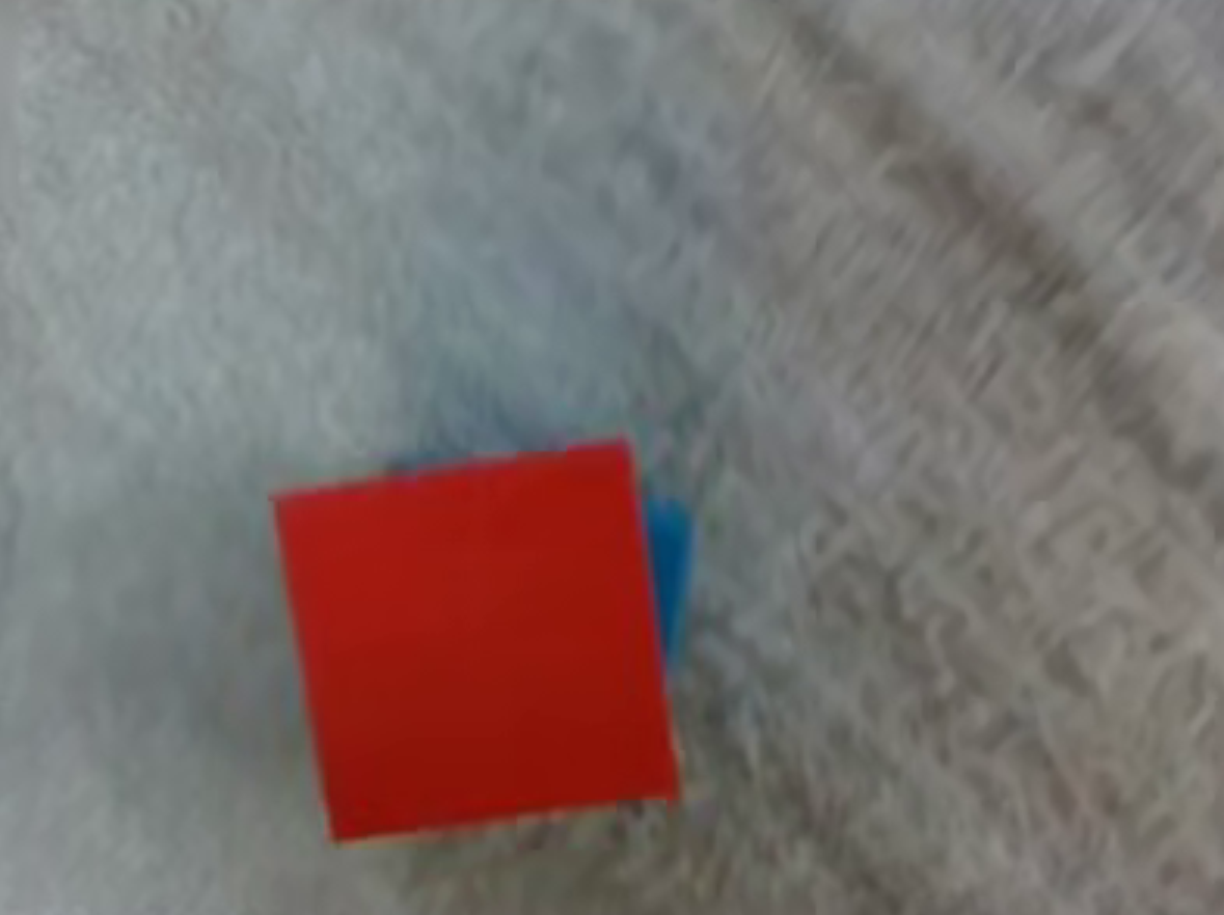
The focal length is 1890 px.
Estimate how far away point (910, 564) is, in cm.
27.2
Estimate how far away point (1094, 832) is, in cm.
28.0
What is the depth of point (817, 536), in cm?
27.2
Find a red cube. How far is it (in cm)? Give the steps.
Position in the image: (474, 636)
Endpoints: (452, 468), (502, 816)
Apparent span = √((502 − 452)² + (816 − 468)²) = 352 px
True span ≈ 4.1 cm
Depth = focal length × true span / apparent span = 1890 × 4.1 / 352 = 22.0 cm
